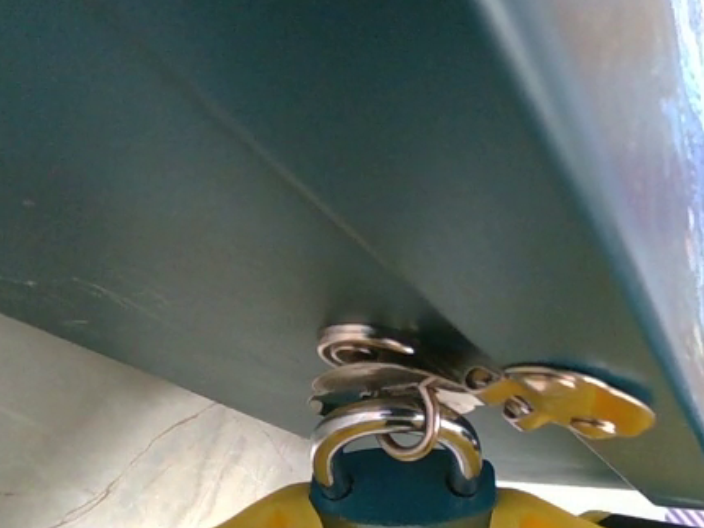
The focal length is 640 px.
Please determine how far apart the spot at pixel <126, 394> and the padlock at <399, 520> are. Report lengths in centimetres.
5.5 centimetres

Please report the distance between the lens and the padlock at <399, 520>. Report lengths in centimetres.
7.9 centimetres

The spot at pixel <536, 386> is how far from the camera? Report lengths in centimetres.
6.7 centimetres

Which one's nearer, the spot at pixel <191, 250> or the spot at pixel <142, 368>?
The spot at pixel <191, 250>

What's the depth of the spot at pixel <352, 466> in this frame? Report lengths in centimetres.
8.7 centimetres

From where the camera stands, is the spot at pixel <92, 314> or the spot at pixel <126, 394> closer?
The spot at pixel <92, 314>

